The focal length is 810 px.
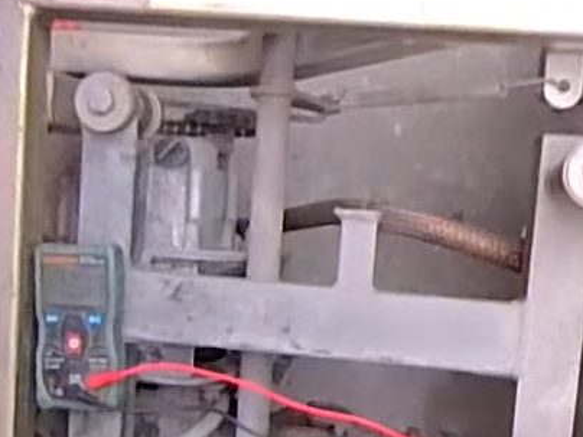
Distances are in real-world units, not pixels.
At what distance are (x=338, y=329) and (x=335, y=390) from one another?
16.78 inches

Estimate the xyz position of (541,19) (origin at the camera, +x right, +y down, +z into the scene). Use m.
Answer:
(0.154, -0.120, 0.513)

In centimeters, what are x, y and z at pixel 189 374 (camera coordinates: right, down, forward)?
(-7.6, 11.7, 59.1)

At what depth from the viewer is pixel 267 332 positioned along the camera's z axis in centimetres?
56.0

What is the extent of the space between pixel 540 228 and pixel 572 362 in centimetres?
9.4

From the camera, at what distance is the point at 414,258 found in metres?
1.00

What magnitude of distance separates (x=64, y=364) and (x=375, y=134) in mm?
564

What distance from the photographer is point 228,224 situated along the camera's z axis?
2.487 ft

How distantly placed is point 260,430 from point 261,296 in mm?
125

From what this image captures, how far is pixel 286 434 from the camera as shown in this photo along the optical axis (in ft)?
2.31

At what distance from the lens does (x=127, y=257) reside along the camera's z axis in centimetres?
57.8

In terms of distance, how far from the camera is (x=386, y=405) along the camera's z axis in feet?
3.15

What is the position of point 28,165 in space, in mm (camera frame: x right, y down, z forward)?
(-173, -33, 540)

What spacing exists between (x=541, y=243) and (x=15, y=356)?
1.193ft

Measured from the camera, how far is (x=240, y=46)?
72.9cm

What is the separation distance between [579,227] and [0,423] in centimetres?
40.9

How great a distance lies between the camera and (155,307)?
569mm

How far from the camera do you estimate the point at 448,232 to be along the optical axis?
62.4 centimetres
